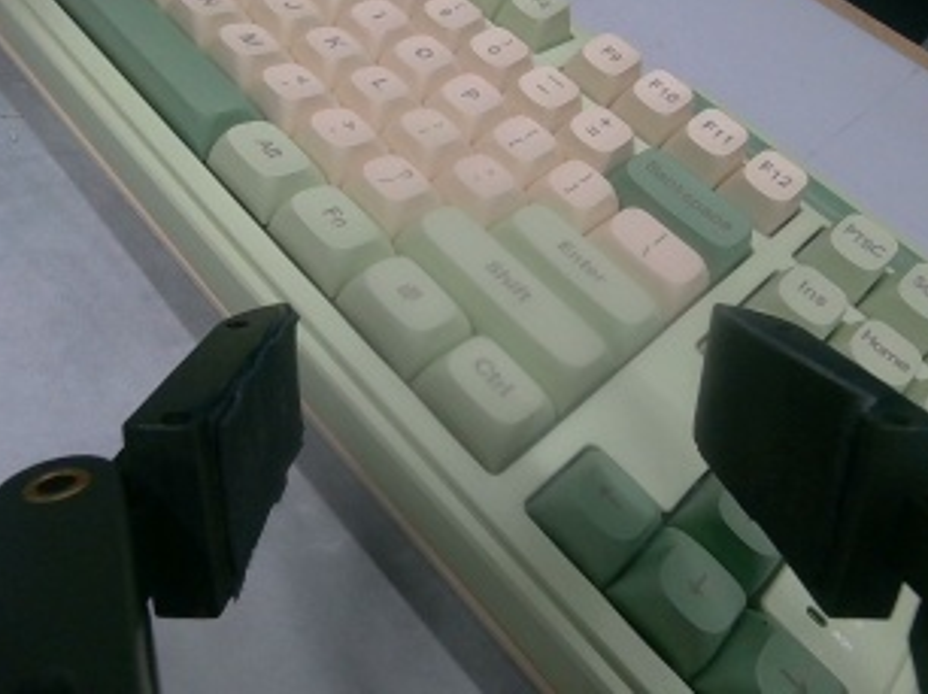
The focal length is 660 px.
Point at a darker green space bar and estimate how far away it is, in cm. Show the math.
Location: (162, 62)
Endpoints: (118, 68), (168, 20)
Size in the image = √((168 - 118)² + (68 - 20)²) = 69 px
Actual size ≈ 1.7 cm
Depth = focal length · actual size / size in the image = 660 · 1.7 / 69 = 16.3 cm
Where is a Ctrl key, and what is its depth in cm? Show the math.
Location: (483, 395)
Endpoints: (444, 358), (527, 442)
Size in the image = √((527 - 444)² + (442 - 358)²) = 118 px
Actual size ≈ 2.1 cm
Depth = focal length · actual size / size in the image = 660 · 2.1 / 118 = 11.7 cm
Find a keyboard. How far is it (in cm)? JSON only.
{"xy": [410, 159], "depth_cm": 15.5}
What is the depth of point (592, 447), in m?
0.125
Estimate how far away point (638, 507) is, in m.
0.113
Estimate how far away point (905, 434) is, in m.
0.066
